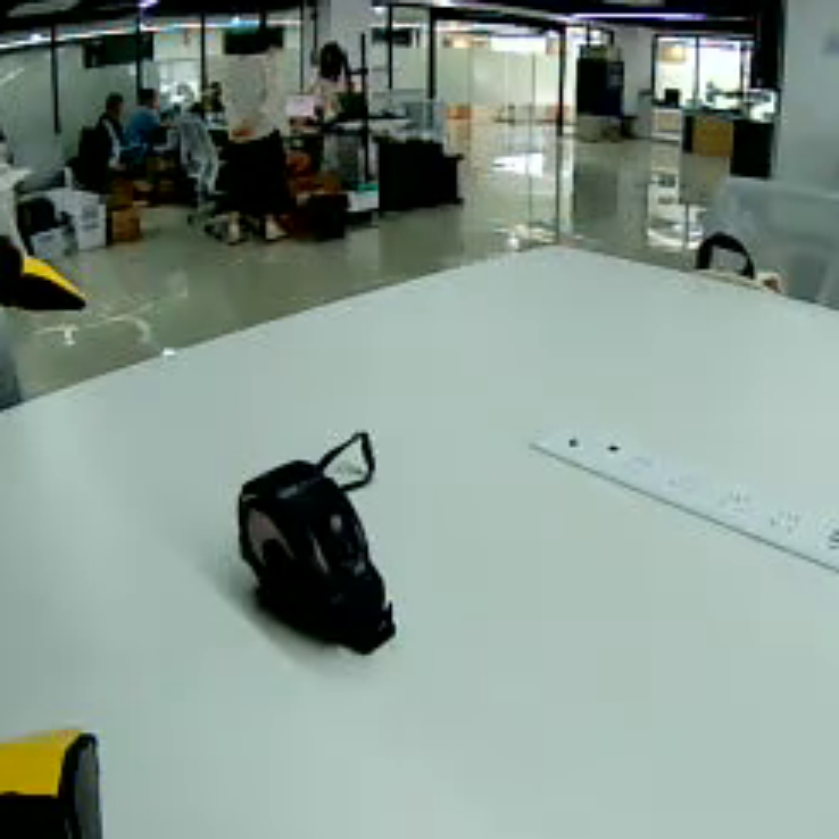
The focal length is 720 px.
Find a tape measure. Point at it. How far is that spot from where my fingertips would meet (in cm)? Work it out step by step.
Where the fingertips would meet: pixel (522, 728), depth ≈ 12.5 cm
Tape measure: pixel (322, 547), depth ≈ 36.3 cm
Forward = object depth - fingertip depth = 36.3 - 12.5 = 23.8 cm
Right of the fingertips ≈ -9.7 cm
Down from the fingertips ≈ 1.6 cm
Distance = √(forward² + right² + down²) = √(23.8² + (-9.7)² + 1.6²) = 25.8 cm
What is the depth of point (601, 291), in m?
1.011
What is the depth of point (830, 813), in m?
0.269
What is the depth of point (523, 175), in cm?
514.9
